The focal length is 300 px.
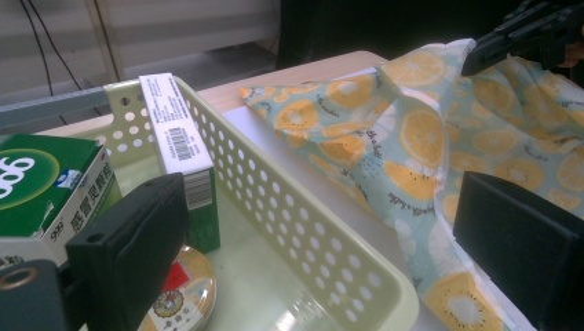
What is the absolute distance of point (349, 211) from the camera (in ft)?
0.969

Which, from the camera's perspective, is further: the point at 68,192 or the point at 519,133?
the point at 519,133

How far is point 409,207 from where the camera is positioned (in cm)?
21.4

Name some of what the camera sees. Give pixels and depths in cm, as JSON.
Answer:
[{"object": "small round tin", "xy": [181, 297], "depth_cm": 19.5}]

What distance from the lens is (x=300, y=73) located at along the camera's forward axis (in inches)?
22.49

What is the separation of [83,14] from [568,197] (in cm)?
150.4

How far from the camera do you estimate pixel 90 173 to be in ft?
0.666

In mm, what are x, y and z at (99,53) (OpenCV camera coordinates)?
(-807, -472, 1243)

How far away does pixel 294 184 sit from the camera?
0.205 metres

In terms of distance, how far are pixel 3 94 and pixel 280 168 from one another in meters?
1.447

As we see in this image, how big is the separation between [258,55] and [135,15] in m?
0.815

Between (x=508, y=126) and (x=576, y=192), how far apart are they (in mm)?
101

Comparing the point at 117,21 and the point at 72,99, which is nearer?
the point at 72,99

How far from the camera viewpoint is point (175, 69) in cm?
171.7

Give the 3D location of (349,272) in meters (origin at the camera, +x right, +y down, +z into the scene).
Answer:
(0.036, 0.067, 0.187)

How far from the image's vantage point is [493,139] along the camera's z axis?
0.346 meters

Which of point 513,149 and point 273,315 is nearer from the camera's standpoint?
point 273,315

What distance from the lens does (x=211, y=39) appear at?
5.228 ft
